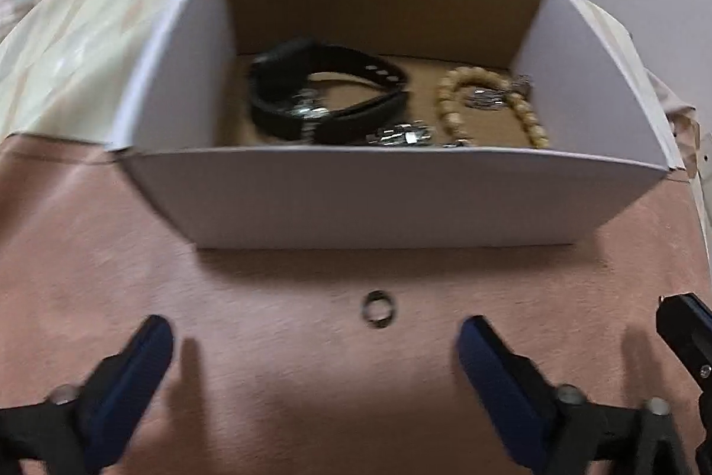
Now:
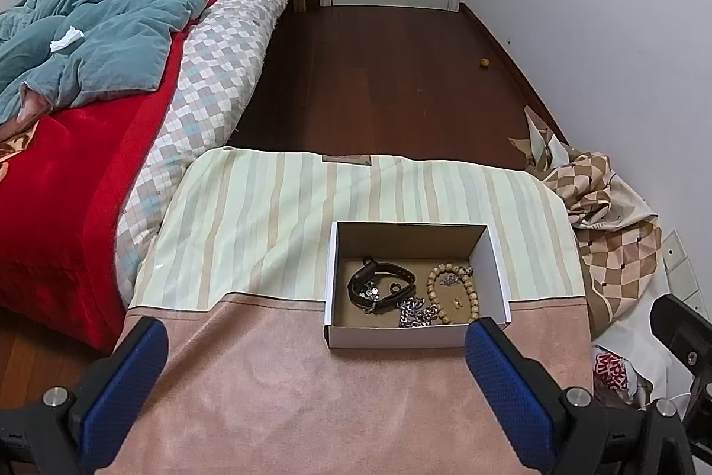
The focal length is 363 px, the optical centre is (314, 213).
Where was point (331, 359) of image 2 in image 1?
[200, 281]
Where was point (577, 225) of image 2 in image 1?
hidden
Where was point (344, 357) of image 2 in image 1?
[235, 273]
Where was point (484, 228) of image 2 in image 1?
out of view
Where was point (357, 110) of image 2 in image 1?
out of view
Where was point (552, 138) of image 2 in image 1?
hidden
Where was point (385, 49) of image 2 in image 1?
out of view
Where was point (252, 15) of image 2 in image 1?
out of view
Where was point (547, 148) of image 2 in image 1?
hidden
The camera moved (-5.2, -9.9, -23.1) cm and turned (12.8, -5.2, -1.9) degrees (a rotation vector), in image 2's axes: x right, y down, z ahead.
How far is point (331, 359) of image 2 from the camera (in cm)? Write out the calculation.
In image 1: (200, 281)
Lens distortion: too large to triangulate
Depth: about 36.2 cm
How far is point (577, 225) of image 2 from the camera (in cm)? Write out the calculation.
In image 1: hidden, so can't triangulate
Depth: about 71.3 cm
